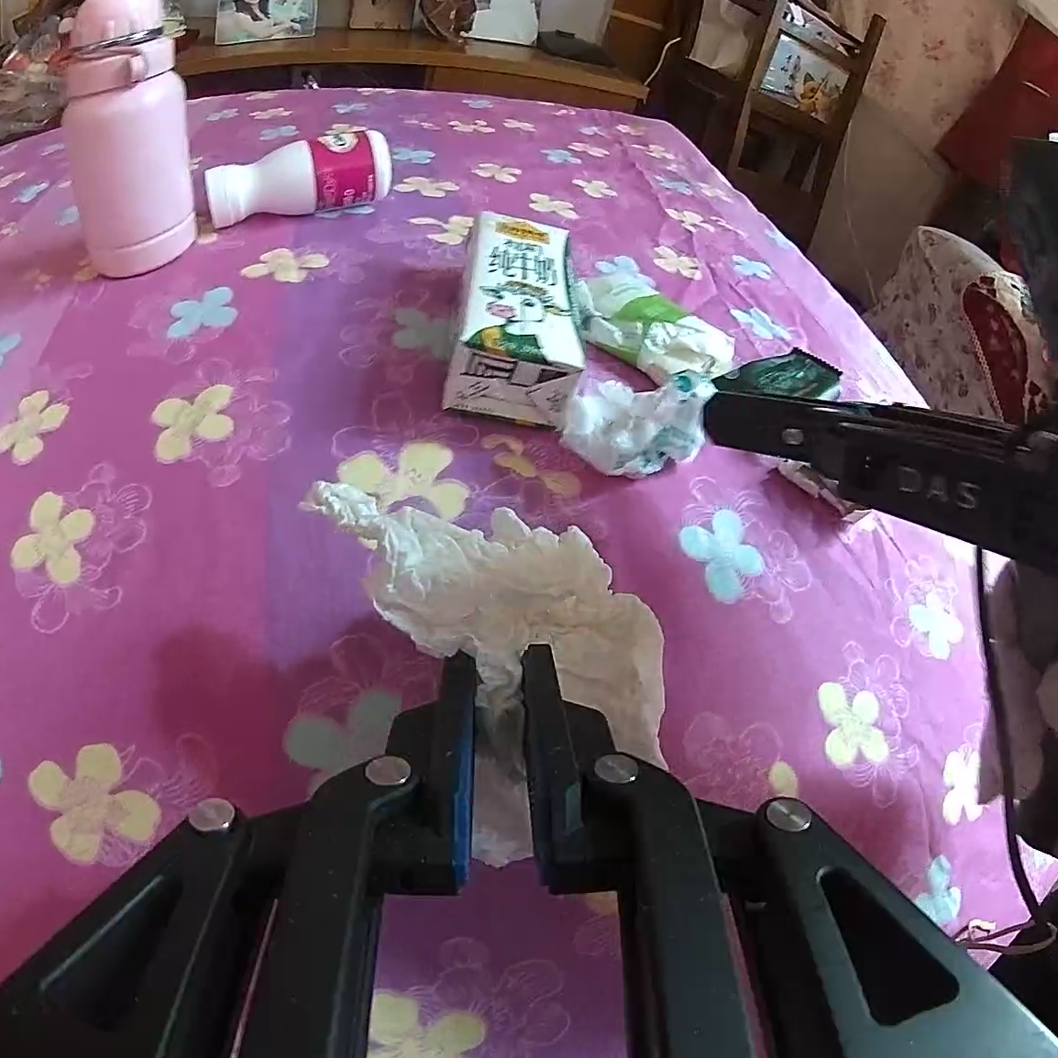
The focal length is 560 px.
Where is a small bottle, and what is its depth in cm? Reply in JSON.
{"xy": [335, 171], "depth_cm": 26.9}
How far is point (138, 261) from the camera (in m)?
0.237
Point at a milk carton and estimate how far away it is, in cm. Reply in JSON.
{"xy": [518, 361], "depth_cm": 19.5}
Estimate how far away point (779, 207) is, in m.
1.169
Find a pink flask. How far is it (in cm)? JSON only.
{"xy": [126, 130], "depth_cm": 17.7}
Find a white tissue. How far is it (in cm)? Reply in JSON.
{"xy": [625, 432], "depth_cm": 19.6}
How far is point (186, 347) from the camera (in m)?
0.218
